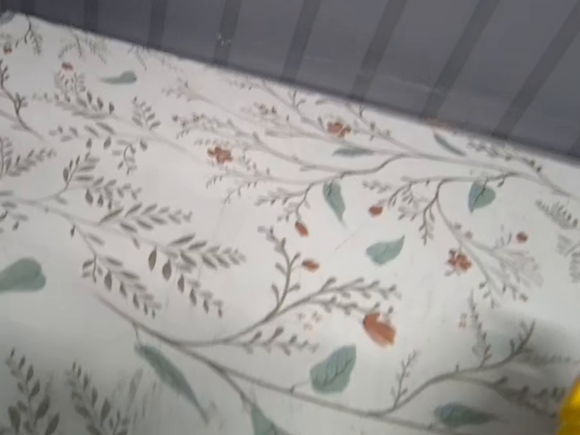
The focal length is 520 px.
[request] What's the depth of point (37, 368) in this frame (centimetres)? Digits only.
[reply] 19.9
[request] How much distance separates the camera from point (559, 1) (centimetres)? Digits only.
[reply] 39.7
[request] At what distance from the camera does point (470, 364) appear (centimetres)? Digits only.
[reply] 27.5
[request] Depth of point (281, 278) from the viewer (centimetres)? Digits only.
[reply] 27.2
